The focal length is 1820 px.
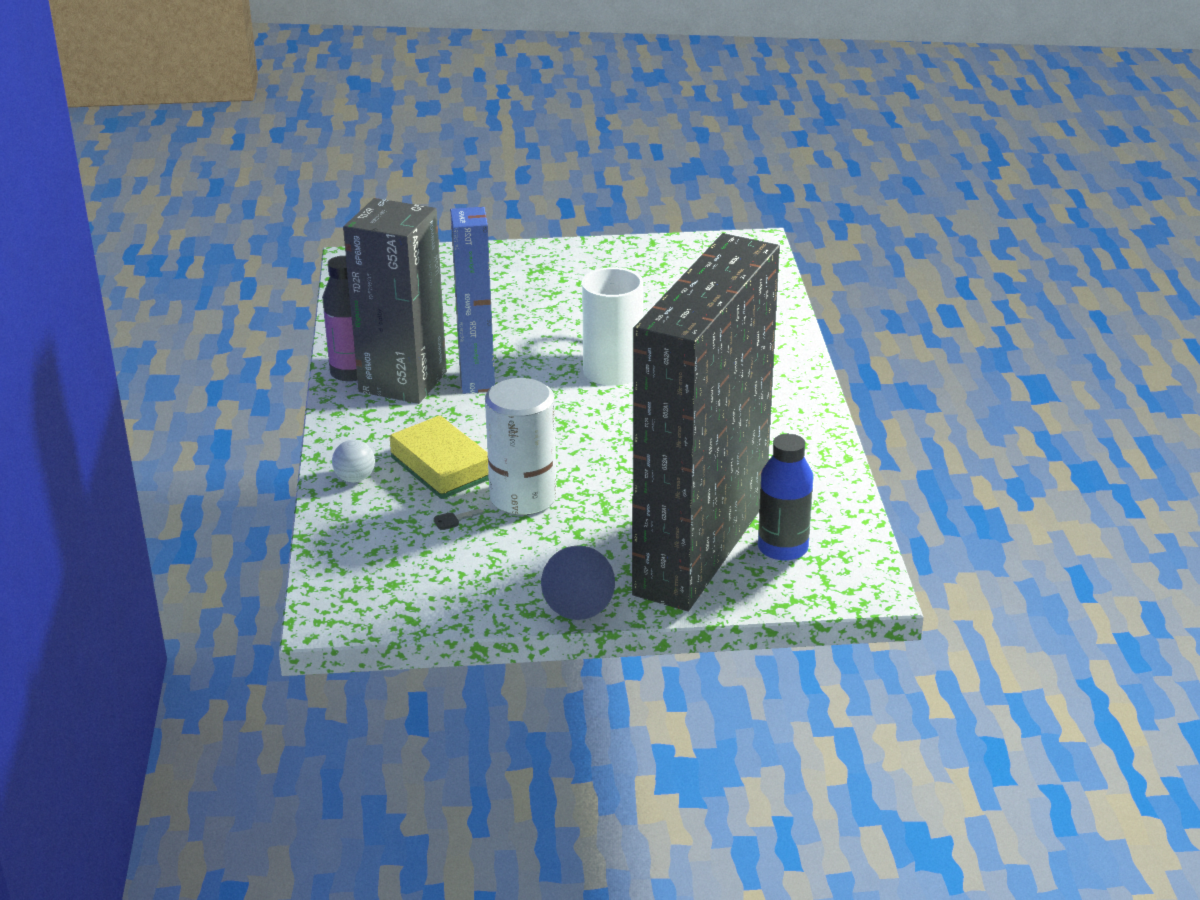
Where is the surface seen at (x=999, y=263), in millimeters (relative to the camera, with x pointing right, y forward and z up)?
(794, 3607, 371)

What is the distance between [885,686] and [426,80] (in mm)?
2392

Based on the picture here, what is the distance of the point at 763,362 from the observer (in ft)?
5.490

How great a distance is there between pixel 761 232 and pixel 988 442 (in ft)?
3.094

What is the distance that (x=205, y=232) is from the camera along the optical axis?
3.748 m

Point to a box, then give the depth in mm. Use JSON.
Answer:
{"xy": [701, 417], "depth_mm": 1550}

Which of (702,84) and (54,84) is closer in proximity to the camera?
(54,84)

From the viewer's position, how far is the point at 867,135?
162.68 inches

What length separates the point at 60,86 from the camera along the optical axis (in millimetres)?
2111

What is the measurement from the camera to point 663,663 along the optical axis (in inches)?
102.13

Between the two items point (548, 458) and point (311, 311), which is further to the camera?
point (311, 311)

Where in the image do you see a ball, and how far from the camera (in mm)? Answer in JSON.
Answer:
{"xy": [578, 582], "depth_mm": 1597}

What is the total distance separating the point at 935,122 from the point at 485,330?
2.516 metres

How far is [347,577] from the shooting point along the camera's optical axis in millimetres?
1694

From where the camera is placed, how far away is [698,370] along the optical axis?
4.970ft

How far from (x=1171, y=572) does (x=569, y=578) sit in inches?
57.92

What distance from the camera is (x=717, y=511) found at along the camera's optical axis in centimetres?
165.4

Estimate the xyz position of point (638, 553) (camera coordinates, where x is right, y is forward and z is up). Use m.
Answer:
(0.035, 1.638, -0.093)

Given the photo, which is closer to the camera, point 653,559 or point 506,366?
point 653,559
